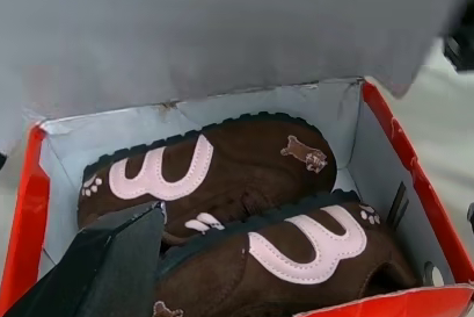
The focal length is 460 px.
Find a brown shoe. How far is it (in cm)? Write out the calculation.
Position in the image: (226, 172)
Opposite edges: (78, 218), (329, 146)
Size in the image = sqrt((329 - 78)**2 + (218 - 146)**2) = 261 px
Real size ~ 14.8 cm
Distance from the camera = focal length * real size / size in the image = 460 * 14.8 / 261 = 26.1 cm
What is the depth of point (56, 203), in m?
0.245
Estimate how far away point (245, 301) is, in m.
0.205
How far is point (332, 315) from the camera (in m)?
0.172
